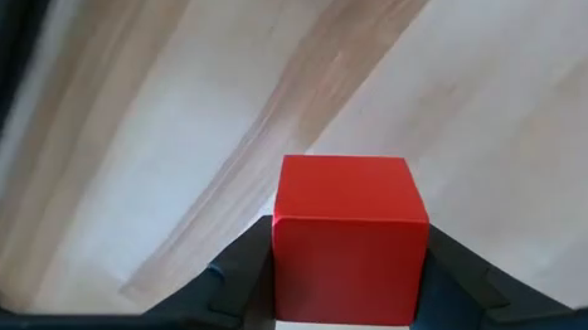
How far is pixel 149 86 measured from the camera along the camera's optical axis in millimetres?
137

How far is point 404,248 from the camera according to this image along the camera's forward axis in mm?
82

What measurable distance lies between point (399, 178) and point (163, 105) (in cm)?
8.5

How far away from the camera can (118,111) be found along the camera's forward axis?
143mm

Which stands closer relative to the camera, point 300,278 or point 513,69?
point 300,278

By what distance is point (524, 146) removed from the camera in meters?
0.121

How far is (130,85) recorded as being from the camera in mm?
138

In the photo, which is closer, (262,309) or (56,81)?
(262,309)

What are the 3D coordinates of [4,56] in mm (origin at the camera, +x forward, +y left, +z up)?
(130, 92, 35)

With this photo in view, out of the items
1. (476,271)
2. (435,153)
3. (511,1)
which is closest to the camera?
(476,271)

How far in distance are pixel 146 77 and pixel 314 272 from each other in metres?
0.090

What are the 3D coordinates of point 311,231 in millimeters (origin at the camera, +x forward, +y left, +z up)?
(81, -4, -13)

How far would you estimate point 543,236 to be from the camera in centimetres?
13.1

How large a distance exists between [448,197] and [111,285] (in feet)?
0.470

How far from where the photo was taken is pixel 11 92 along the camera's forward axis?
0.144 meters

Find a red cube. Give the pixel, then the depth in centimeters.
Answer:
(350,236), 8.1 centimeters

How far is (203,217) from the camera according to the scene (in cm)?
15.3

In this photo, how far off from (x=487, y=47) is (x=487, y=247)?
0.066 meters
